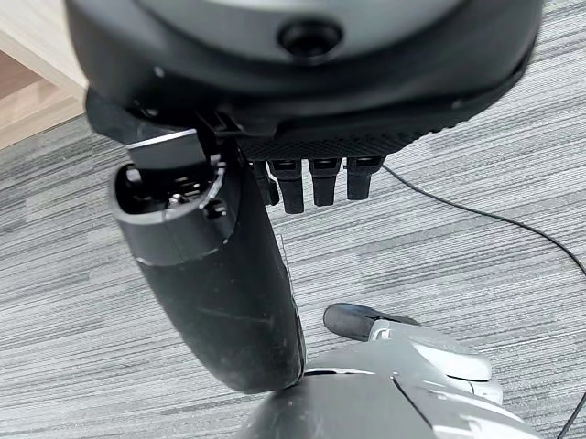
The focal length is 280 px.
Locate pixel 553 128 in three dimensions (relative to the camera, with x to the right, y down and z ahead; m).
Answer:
(0.508, -0.193, 0.532)

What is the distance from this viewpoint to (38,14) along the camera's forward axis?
0.274 m

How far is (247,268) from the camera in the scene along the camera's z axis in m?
0.067

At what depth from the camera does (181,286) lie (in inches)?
2.53

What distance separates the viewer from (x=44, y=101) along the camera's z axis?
2.576 ft

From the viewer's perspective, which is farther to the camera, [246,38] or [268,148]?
[268,148]

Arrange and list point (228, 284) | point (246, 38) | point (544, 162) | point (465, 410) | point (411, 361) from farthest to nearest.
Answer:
point (544, 162) > point (411, 361) > point (465, 410) > point (228, 284) > point (246, 38)

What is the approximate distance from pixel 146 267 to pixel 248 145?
1.46 inches

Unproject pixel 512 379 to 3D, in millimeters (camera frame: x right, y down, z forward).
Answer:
(401, 276, 498)

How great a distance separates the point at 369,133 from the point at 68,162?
103.5 centimetres

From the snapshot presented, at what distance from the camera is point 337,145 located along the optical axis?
0.073 meters

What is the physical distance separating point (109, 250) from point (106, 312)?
156mm

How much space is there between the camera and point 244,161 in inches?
2.57

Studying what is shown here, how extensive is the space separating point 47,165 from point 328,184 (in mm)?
1074

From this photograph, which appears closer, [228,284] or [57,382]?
[228,284]

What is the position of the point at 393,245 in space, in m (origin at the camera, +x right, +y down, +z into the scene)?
(0.209, 0.036, 0.569)

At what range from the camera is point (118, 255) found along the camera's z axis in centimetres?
70.3

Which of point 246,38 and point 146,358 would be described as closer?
point 246,38

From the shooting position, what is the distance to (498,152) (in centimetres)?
55.0

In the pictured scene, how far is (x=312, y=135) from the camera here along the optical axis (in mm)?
63

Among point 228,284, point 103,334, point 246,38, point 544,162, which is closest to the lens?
point 246,38

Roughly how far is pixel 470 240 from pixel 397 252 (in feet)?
0.449

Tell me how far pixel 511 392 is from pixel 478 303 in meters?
0.165
